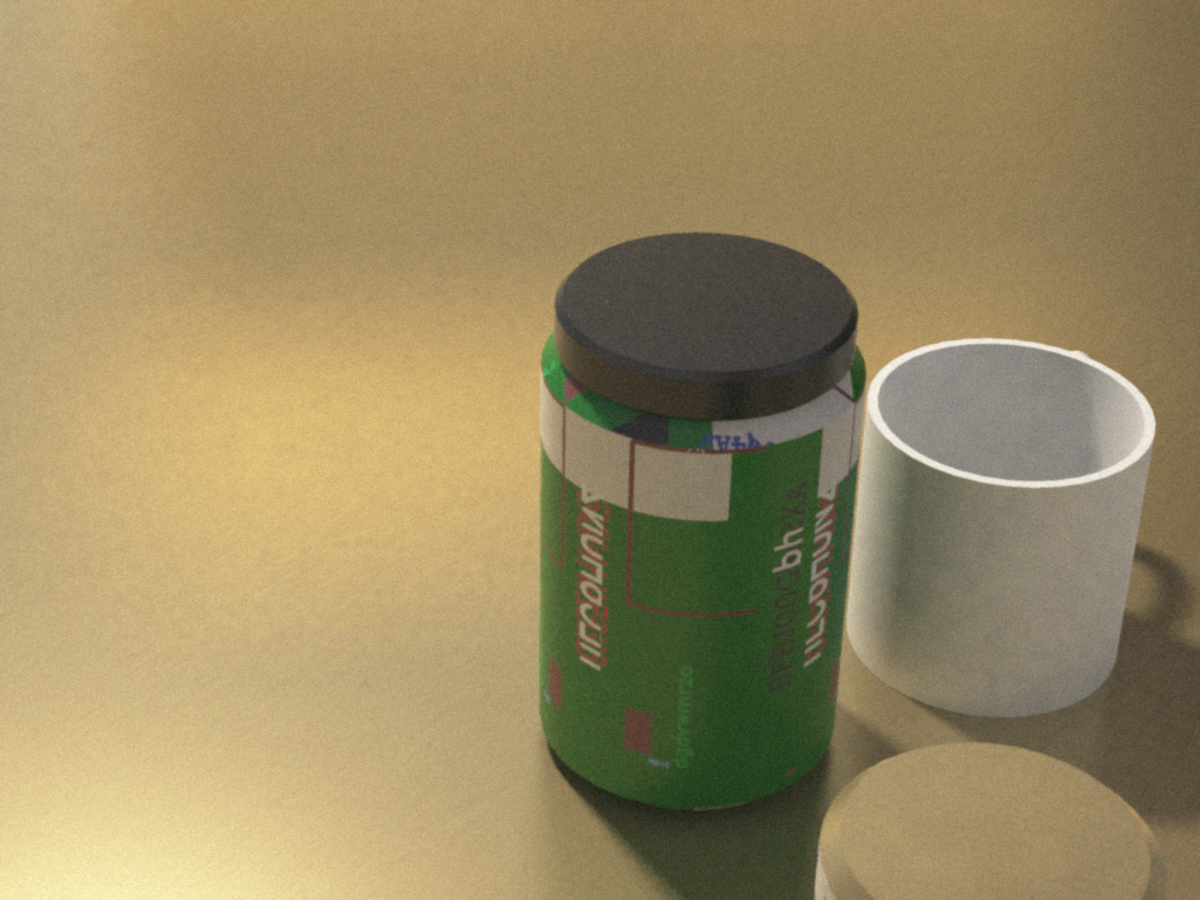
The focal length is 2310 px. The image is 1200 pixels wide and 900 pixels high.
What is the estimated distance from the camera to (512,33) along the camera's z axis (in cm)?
115.7

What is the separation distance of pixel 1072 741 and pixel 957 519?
0.267 ft

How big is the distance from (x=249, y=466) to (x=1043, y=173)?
408 mm

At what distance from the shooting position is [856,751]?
2.261 feet

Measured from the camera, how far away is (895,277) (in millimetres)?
944

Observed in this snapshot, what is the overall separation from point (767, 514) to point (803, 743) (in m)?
0.088

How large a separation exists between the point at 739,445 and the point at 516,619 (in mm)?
171

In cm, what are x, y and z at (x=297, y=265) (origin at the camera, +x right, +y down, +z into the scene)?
(-12.4, -7.6, 94.4)

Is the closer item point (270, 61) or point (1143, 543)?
point (1143, 543)

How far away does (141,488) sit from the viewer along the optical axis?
2.633ft

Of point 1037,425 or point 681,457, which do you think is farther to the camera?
point 1037,425

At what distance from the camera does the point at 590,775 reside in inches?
26.18

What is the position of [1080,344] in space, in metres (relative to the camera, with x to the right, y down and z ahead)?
(0.188, -0.041, 0.900)

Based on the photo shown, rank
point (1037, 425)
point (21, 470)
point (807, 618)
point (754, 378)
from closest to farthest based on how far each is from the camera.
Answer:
1. point (754, 378)
2. point (807, 618)
3. point (1037, 425)
4. point (21, 470)

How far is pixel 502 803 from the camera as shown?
667 mm

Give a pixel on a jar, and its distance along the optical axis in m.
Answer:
[696,516], 0.604 m

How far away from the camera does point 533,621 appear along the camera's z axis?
741mm

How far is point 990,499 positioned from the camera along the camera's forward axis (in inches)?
26.11
